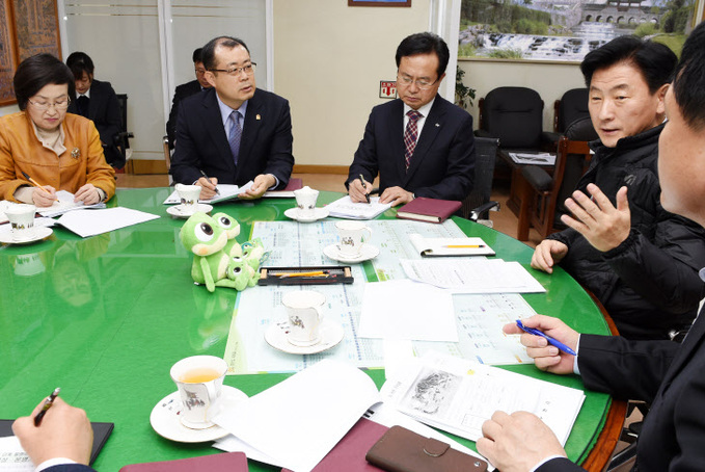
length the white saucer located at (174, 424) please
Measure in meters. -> ~0.132 meters
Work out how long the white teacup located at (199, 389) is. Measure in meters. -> ~0.096 meters
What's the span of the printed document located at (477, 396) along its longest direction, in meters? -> ~0.284 meters
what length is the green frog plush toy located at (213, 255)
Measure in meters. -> ~0.159 meters
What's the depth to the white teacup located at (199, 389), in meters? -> ~1.016 meters
